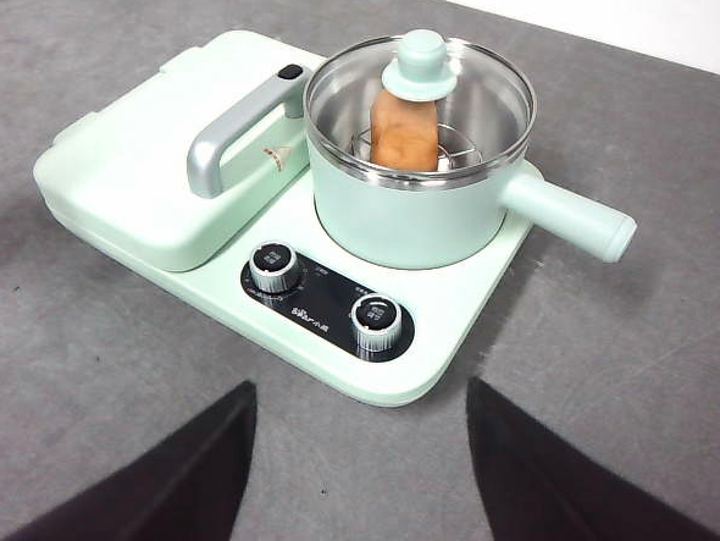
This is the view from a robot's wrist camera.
What's the distance from my viewpoint to the lid near 422,90 in metres? Round it. Format: JSON
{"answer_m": 0.35}
Which would the camera see as farther away: the orange-brown potato near 403,134 or pixel 716,238? Format: JSON
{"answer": "pixel 716,238"}
Need to know the nearer one: the steamer near 413,213 or pixel 376,22. Format: JSON
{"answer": "steamer near 413,213"}
How long would a straight line from the steamer near 413,213 to pixel 226,161 be in metres? Round it. Format: JSON
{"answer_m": 0.15}
what is distance of pixel 594,305 to the camera
Use metres. Round it. Format: JSON
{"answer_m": 0.44}
How far away does pixel 278,310 sit from the point where this was shot in metres? Round it. Format: JSON
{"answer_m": 0.38}
Please report the distance between the lens and pixel 226,161. Use metres. Round it. Format: JSON
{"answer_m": 0.40}
